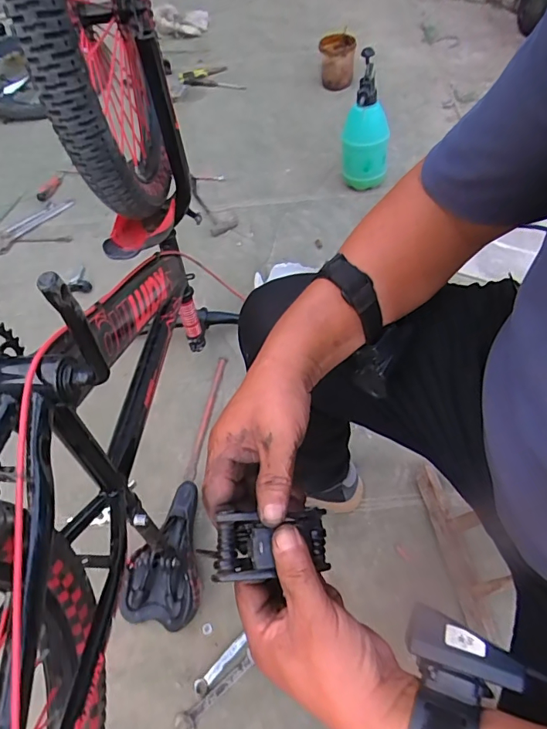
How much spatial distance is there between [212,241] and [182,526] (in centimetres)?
76.0

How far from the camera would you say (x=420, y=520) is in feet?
2.66

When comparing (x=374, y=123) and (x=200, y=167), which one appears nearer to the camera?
(x=374, y=123)

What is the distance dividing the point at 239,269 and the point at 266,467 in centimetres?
90.7

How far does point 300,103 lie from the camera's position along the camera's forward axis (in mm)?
1533

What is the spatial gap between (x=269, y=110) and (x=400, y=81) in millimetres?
423

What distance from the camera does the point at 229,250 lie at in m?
1.22

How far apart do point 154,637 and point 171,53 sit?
1.85 metres

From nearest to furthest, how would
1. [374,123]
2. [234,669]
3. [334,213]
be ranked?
[234,669], [374,123], [334,213]

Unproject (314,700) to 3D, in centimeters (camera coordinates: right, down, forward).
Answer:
(2.5, 20.6, 28.7)

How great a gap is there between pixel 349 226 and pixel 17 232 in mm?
959

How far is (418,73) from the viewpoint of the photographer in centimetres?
146.7

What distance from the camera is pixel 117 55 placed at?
599 mm

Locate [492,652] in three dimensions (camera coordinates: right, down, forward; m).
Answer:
(0.138, 0.182, 0.295)

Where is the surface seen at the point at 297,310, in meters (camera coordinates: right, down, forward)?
(0.019, -0.043, 0.372)

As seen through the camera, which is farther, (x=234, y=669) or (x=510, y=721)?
(x=234, y=669)

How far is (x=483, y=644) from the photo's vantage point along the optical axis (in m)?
0.30

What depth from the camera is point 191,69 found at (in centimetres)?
166.5

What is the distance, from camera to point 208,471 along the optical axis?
0.34 meters

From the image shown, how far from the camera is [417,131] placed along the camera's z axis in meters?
1.36

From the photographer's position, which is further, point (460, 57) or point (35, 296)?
point (460, 57)

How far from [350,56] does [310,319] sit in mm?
1373

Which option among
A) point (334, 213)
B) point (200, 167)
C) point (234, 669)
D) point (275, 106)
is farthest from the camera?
point (275, 106)
